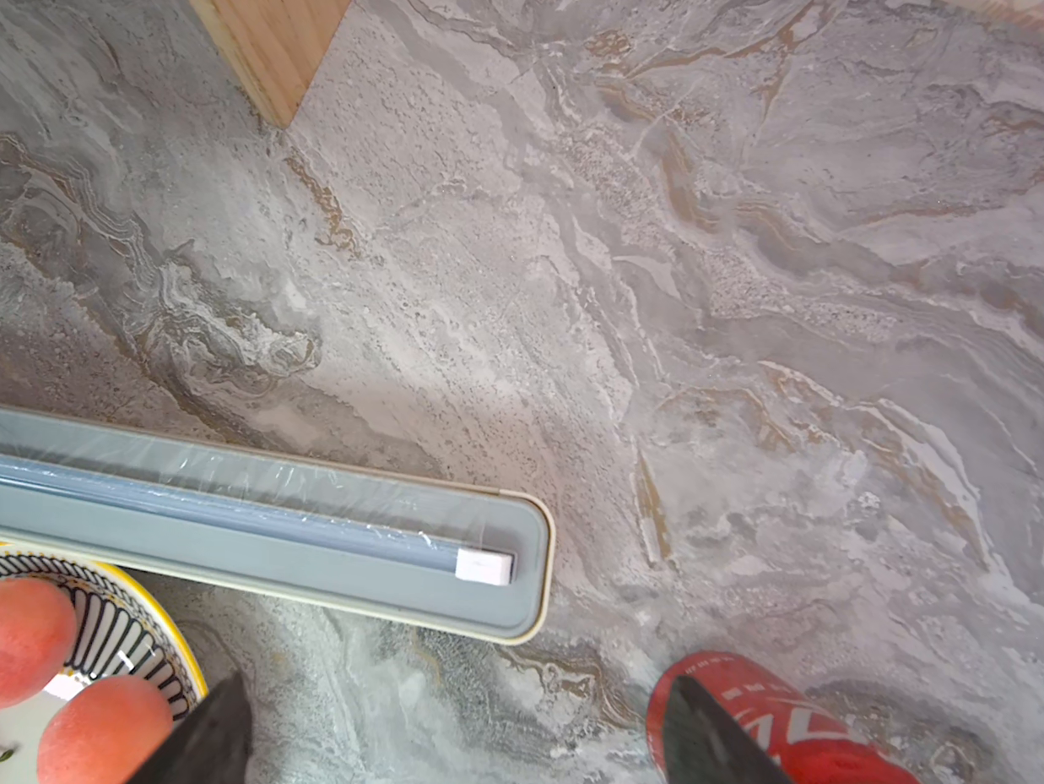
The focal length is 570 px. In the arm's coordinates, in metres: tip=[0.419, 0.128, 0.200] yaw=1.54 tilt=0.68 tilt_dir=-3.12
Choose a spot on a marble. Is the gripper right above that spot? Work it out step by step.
Marble: at (720, 247)
Going straight down, the gripper lands at: (465, 604)
Error right in the picture ~ 0.131 m
Error up in the picture ~ 0.160 m
Picture right, in the arm's axes = (cos(yaw), sin(yaw)) = (cos(1.54), sin(1.54)) = (0.031, 1.000)
Picture up, in the arm's axes = (-sin(yaw), cos(yaw)) = (-1.000, 0.031)
Move = error right * picture right + error up * picture up = 0.131 * (0.031, 1.000) + 0.160 * (-1.000, 0.031) = (-0.156, 0.136) m
Target = tip + move = (0.419, 0.128) + (-0.156, 0.136) = (0.263, 0.264) m
Distance to move = sqrt((-0.156)**2 + 0.136**2) = 0.207 m
Lined up (within 0.02 m)? 0.207 >= 0.02, so no
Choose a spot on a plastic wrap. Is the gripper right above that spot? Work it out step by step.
Plastic wrap: at (433, 553)
Going straight down, the gripper lands at: (465, 604)
Error right in the picture ~ -0.013 m
Error up in the picture ~ 0.018 m
Picture right, in the arm's axes = (cos(yaw), sin(yaw)) = (cos(1.54), sin(1.54)) = (0.031, 1.000)
Picture up, in the arm's axes = (-sin(yaw), cos(yaw)) = (-1.000, 0.031)
Move = error right * picture right + error up * picture up = -0.013 * (0.031, 1.000) + 0.018 * (-1.000, 0.031) = (-0.018, -0.012) m
Target = tip + move = (0.419, 0.128) + (-0.018, -0.012) = (0.401, 0.116) m
Distance to move = sqrt((-0.018)**2 + (-0.012)**2) = 0.022 m
Lined up (within 0.02 m)? 0.022 >= 0.02, so no
